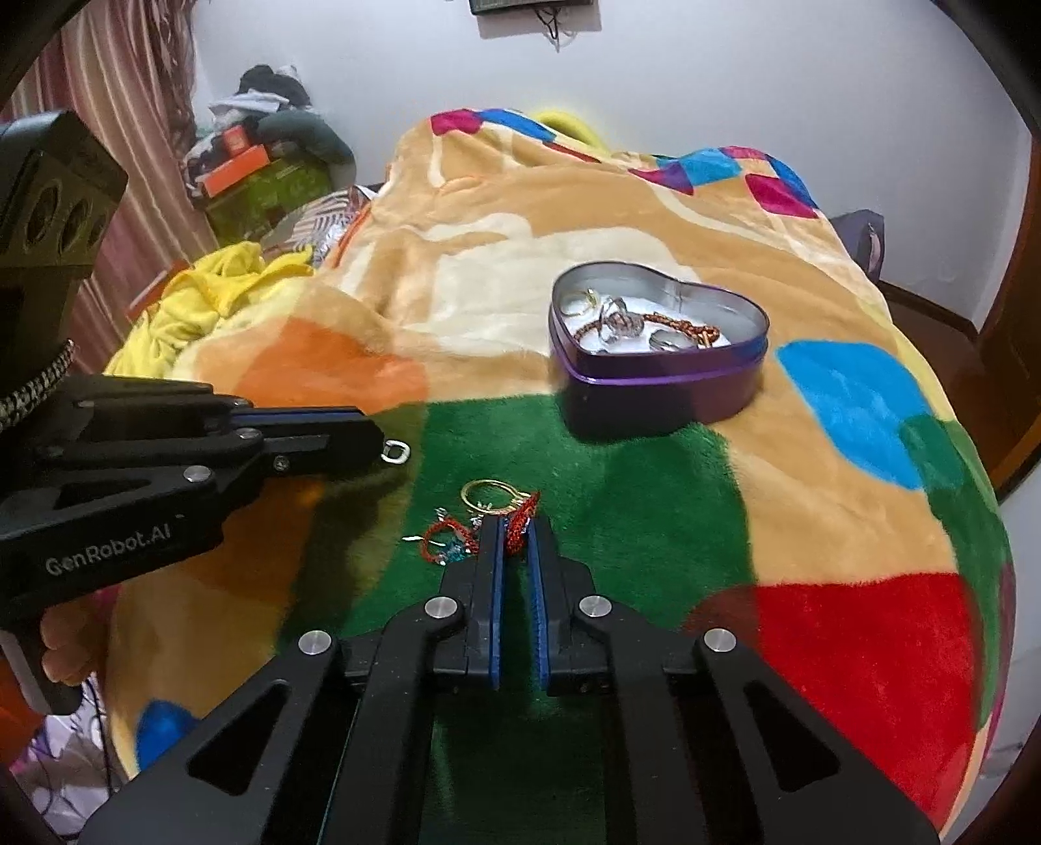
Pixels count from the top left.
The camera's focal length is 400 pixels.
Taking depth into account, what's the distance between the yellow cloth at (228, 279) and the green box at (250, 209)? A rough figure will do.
108 centimeters

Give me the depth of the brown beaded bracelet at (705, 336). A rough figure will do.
15 centimeters

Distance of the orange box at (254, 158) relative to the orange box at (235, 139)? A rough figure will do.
13 centimeters

